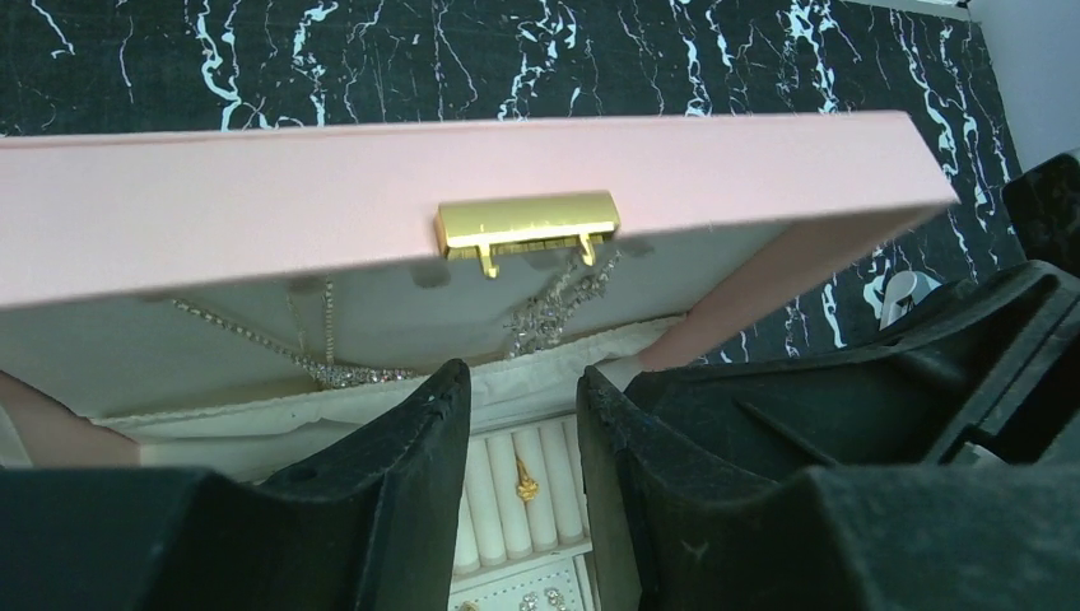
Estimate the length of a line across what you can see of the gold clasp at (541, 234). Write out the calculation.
True size ≈ 3.1 cm
Opposite edges: (439, 243), (615, 229)
Apparent size = √((615 − 439)² + (243 − 229)²) = 177 px
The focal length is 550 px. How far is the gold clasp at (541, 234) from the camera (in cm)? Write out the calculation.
Depth = focal length × true size / apparent size = 550 × 3.1 / 177 = 9.6 cm
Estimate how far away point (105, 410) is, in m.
0.170
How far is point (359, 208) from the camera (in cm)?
9.1
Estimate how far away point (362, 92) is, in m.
0.351
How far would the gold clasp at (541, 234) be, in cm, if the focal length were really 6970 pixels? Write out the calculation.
Depth = focal length × true size / apparent size = 6970 × 3.1 / 177 = 122.1 cm
